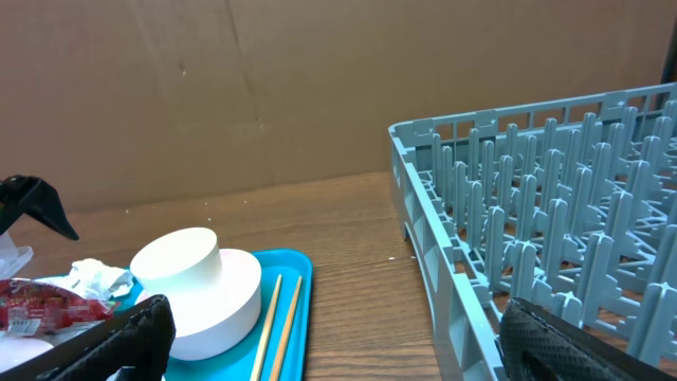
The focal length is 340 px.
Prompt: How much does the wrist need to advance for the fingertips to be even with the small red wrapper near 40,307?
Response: 7.6 inches

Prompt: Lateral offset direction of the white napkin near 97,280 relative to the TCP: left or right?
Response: left

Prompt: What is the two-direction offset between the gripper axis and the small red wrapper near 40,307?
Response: left by 12.0 inches and down by 7.3 inches

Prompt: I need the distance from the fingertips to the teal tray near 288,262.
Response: 12.8 inches

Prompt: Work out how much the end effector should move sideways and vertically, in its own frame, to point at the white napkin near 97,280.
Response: left by 11.1 inches and down by 7.6 inches

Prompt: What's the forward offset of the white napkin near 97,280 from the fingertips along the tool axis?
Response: 9.7 inches

